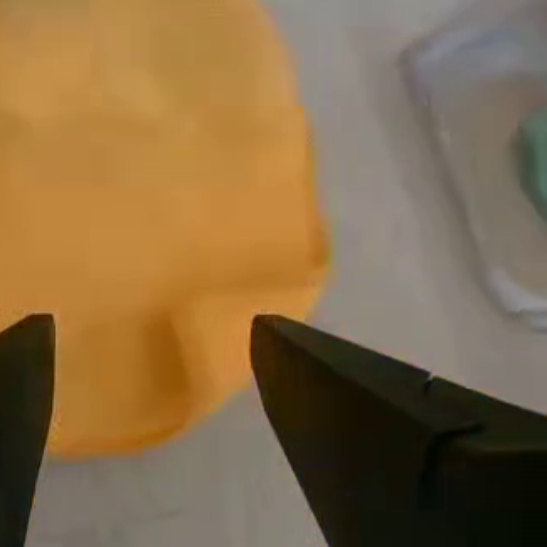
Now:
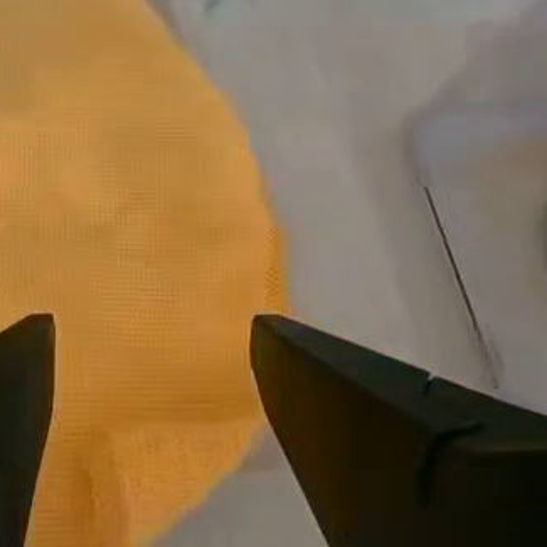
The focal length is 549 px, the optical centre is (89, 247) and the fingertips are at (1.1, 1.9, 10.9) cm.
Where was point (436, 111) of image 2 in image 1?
[438, 42]
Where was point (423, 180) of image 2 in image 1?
[423, 101]
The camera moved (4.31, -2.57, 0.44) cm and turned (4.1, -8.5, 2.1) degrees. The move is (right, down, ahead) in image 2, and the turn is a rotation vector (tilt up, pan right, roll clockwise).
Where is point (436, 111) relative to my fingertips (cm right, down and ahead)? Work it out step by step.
In image 1: (438, 42)
Lens distortion: small
Corrected for the turn = (438, 42) rotated by (-4.1, 8.5, -2.1) degrees = (545, 50)
Parallax in x = 545 - 436 = 109 px
Pixels from centre = 545 - 89 = 456 px
Depth = (focal length * move right - pixels from centre * move ahead) / parallax = (549 * 4.31 - 456 * 0.44) / 109 = (2366.19 - 200.64) / 109 = 2165.55 / 109 = 19.9 cm
Right of the camera = (x - centre x) * depth / focal length = (436 - 89) * 19.9 / 549 = 12.6 cm
Down from the camera = (y - centre y) * depth / focal length = (111 - 247) * 19.9 / 549 = -4.9 cm
From the fingertips = (right, down, depth) - fingertips = (12.6, -4.9, 19.9) - (1.1, 1.9, 10.9) = (11.5, -6.8, 9.0) cm
Between the fingers? no
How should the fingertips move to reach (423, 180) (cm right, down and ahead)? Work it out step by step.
In image 1: (423, 101)
Lens distortion: small
Corrected for the turn = (423, 101) rotated by (-4.1, 8.5, -2.1) degrees = (533, 114)
Parallax in x = 533 - 423 = 110 px
Pixels from centre = 533 - 89 = 444 px
Depth = (focal length * move right - pixels from centre * move ahead) / parallax = (549 * 4.31 - 444 * 0.44) / 110 = (2366.19 - 195.36) / 110 = 2170.83 / 110 = 19.7 cm
Right of the camera: about 12.1 cm
Down from the camera: about -2.4 cm
From the fingertips = (right, down, depth) - fingertips = (12.1, -2.4, 19.7) - (1.1, 1.9, 10.9) = (11.0, -4.3, 8.8) cm
Between the fingers? no
